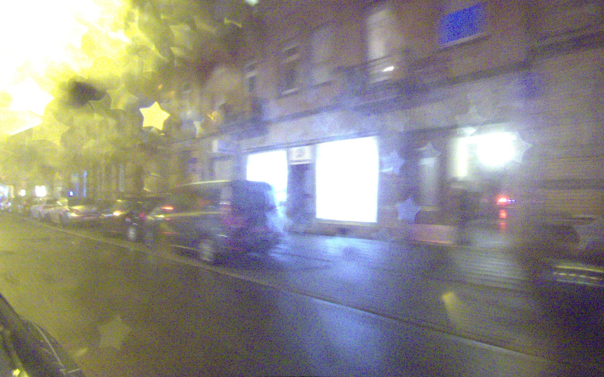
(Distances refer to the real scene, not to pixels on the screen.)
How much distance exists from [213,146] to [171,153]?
6.04 m

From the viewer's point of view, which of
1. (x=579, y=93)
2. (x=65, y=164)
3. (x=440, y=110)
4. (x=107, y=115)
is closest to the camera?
(x=579, y=93)

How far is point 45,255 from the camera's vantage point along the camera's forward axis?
7.94 metres

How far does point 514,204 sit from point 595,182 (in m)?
1.39

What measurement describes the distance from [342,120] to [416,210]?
3.57 m

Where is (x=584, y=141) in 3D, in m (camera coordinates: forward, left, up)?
(6.30, -5.77, 0.90)

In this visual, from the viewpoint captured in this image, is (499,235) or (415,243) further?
(499,235)

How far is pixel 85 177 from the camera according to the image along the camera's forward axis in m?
27.4

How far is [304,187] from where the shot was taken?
474 inches

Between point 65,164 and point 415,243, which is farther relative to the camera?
point 65,164

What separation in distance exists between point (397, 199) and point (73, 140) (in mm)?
33931

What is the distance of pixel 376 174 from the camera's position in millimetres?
10071

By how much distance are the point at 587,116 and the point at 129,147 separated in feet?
75.9

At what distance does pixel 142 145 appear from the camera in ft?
59.8

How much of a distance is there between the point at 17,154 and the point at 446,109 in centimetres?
6946

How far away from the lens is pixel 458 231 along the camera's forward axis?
8.06 meters

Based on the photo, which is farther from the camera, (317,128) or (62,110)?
(62,110)

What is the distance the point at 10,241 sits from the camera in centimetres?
1036

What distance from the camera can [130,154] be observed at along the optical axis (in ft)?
70.4

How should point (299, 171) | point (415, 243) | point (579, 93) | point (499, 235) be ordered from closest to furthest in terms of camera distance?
point (579, 93) < point (415, 243) < point (499, 235) < point (299, 171)

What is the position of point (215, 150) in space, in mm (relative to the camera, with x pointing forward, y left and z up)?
(12709, 3301, 1439)

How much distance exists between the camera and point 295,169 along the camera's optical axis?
11700mm

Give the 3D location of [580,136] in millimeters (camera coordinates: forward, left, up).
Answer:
(6335, -5725, 1008)
